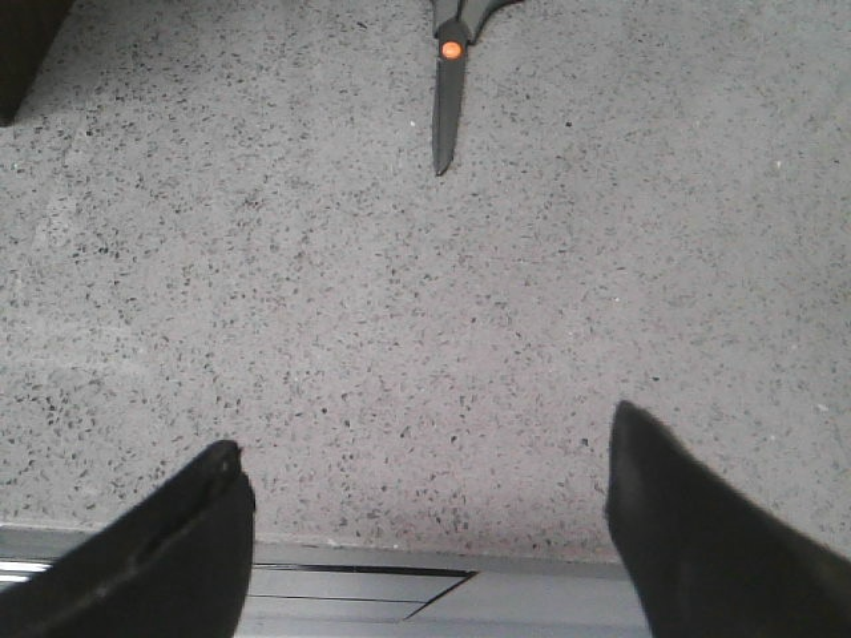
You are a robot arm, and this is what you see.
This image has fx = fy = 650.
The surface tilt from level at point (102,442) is 0 deg.
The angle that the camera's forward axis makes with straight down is 28 deg.
